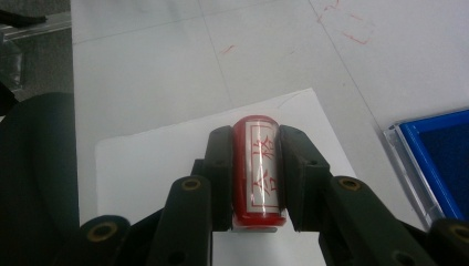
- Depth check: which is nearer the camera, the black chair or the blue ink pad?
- the blue ink pad
